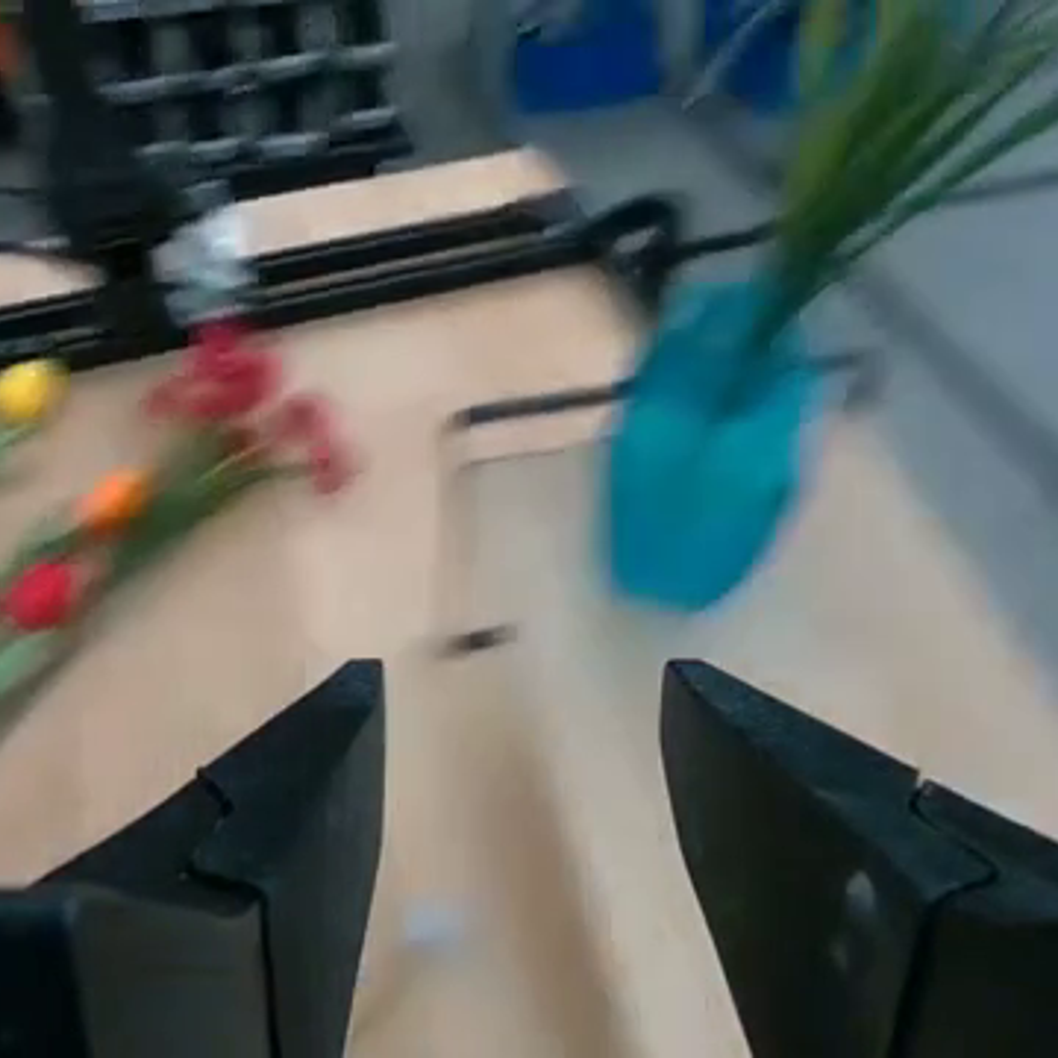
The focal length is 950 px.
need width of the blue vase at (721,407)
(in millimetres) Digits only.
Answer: 62
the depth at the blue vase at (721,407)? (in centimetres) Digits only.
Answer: 31.3
